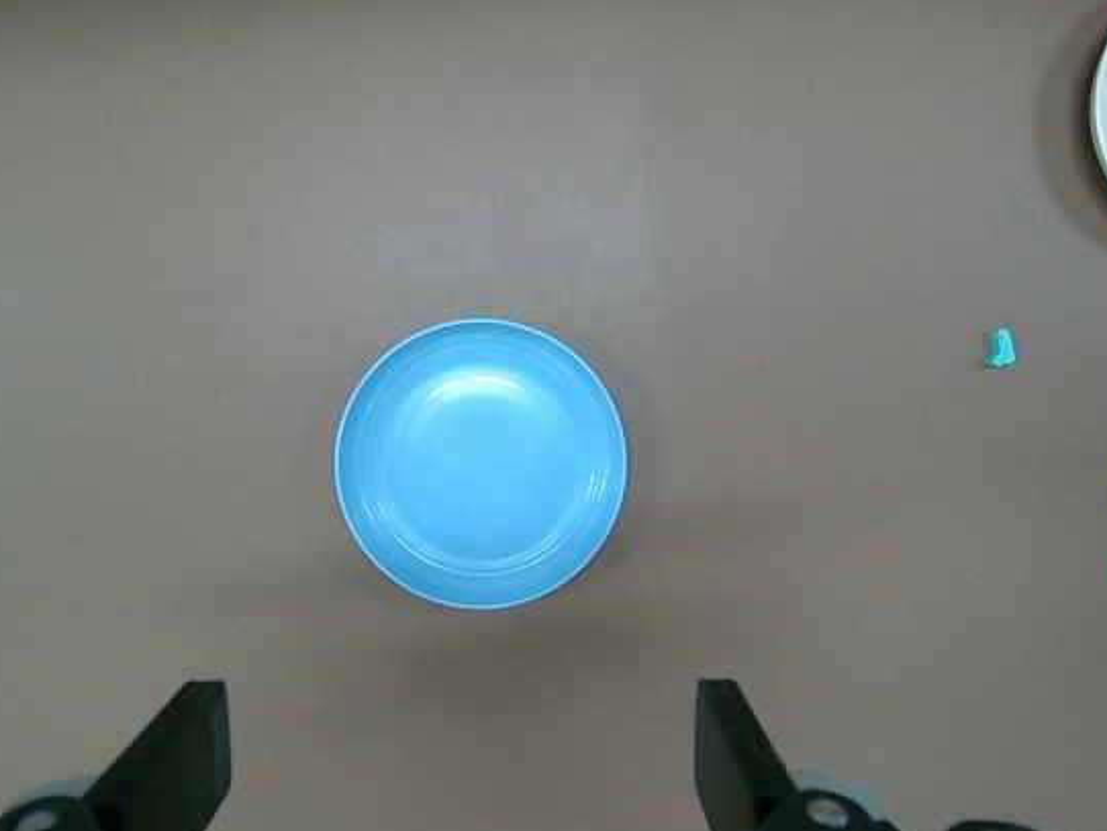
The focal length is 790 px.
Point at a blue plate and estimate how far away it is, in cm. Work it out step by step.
Position in the image: (478, 440)
Endpoints: (378, 362), (583, 567)
Size in the image = sqrt((583 - 378)^2 + (567 - 362)^2) = 290 px
Real size ≈ 19.8 cm
Distance from the camera = focal length * real size / size in the image = 790 * 19.8 / 290 = 53.9 cm
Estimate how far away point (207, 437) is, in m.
0.559
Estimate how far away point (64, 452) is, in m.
0.558
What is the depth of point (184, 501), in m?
0.560
